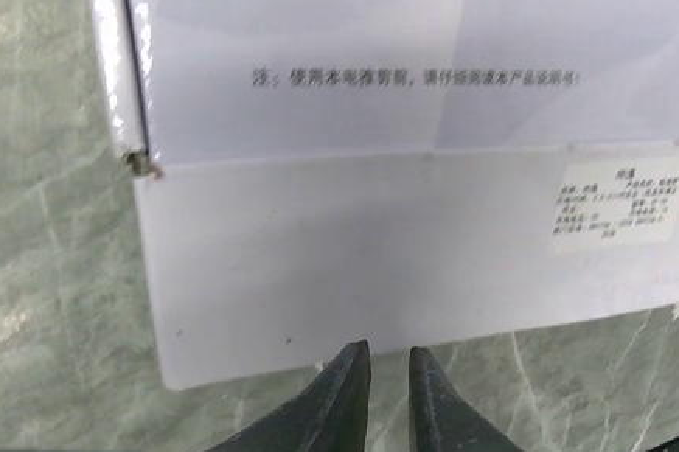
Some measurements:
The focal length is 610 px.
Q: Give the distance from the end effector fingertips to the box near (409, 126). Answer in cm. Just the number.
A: 5.7
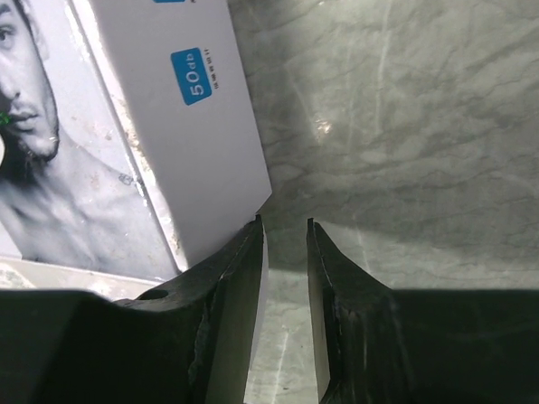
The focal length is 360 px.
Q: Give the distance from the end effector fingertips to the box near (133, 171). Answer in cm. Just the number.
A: 6.7
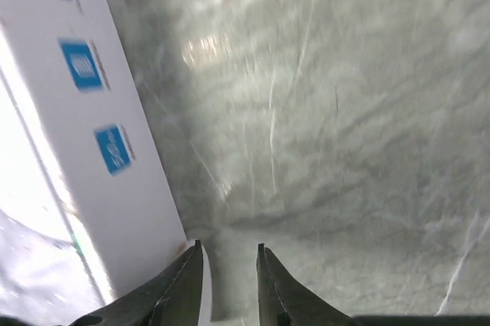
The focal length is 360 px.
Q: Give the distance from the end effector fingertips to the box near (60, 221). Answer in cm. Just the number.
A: 6.6
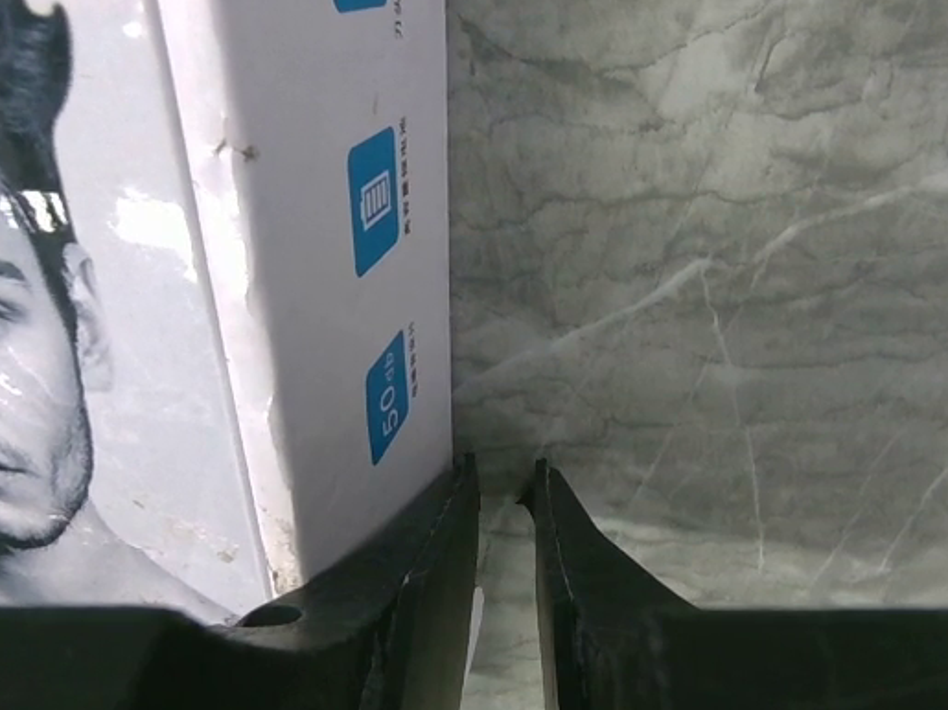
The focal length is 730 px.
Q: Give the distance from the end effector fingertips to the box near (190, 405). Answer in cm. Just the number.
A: 7.8
